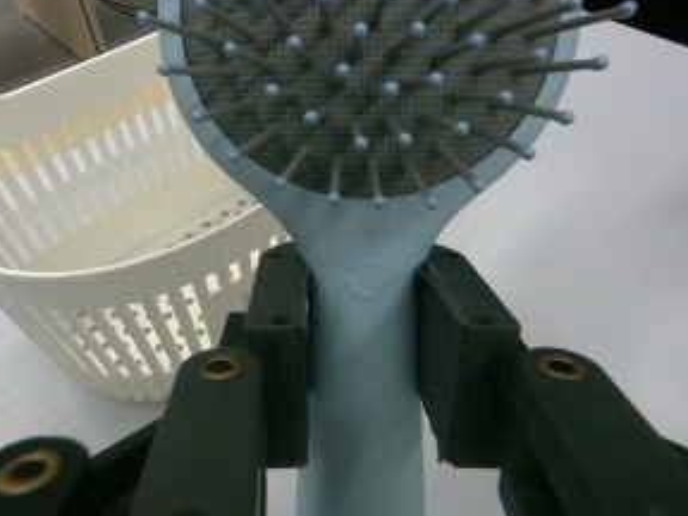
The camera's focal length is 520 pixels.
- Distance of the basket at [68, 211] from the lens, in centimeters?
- It's 23.0 cm away.
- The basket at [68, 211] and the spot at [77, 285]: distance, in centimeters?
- roughly 10.9 cm
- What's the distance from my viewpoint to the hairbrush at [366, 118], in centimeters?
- I'd estimate 8.1 cm.
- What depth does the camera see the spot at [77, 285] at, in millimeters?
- Roughly 139 mm from the viewpoint.
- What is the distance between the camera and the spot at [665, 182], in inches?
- It's 12.7 in away.
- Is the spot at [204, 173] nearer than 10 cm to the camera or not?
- No.
